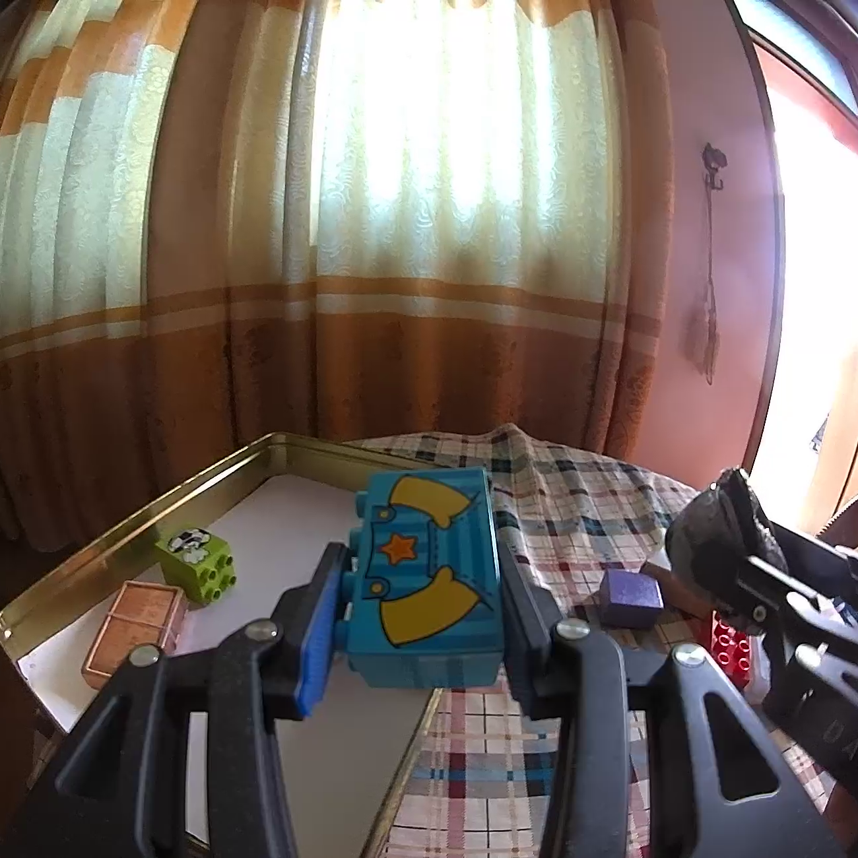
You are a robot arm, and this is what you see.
Point to a blue brick.
Answer: (x=429, y=581)
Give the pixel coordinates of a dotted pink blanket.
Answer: This photo doesn't show any dotted pink blanket.
Where in the image do you see the tray, and how far from the camera (in meters)?
Answer: (x=127, y=541), 0.194 m
